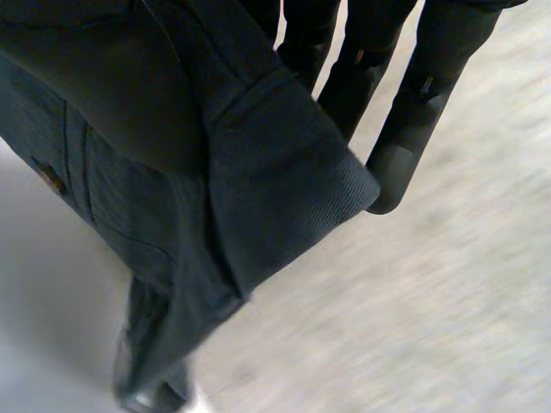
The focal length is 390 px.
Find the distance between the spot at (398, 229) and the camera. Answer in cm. 51.6
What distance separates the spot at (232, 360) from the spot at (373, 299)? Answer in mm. 205
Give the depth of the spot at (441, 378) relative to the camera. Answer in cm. 47.6
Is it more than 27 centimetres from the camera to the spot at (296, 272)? Yes
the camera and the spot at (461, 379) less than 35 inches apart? Yes
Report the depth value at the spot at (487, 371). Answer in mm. 469
